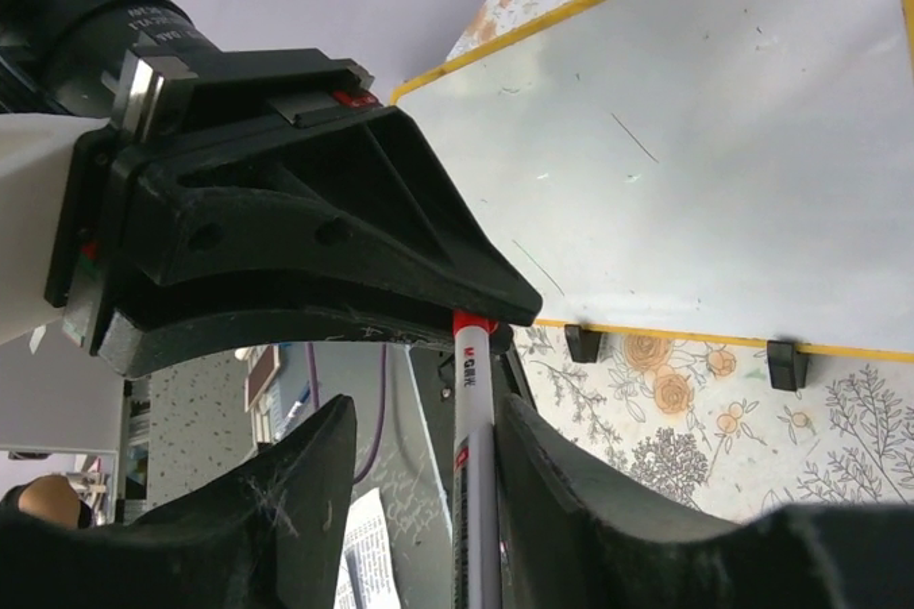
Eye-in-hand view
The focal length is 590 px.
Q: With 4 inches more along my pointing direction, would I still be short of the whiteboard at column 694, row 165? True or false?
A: True
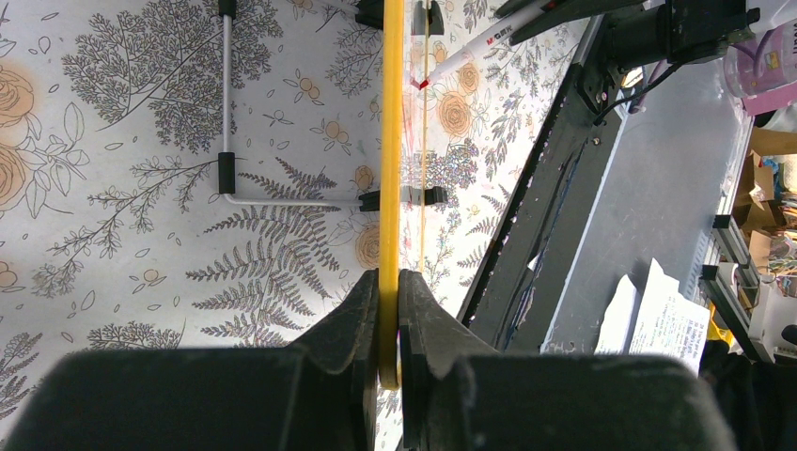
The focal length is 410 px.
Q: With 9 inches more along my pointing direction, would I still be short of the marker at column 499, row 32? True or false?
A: False
